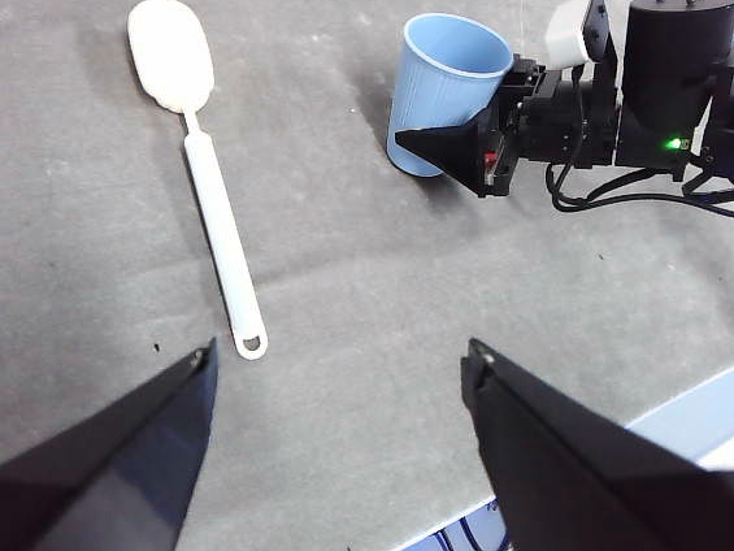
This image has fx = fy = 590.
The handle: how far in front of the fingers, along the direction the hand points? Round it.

0.23 m

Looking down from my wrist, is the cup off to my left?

no

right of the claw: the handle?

no

